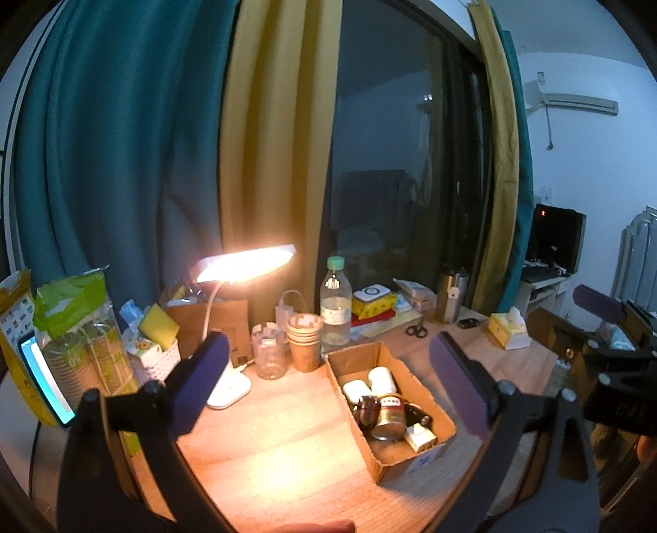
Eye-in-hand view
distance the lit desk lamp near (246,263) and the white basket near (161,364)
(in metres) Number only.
0.240
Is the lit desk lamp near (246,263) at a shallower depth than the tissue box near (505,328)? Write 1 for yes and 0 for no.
1
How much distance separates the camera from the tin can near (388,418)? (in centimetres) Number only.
30.9
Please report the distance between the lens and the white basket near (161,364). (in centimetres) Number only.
32.2
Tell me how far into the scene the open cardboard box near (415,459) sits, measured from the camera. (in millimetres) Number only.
233
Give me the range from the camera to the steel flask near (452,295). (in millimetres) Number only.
615
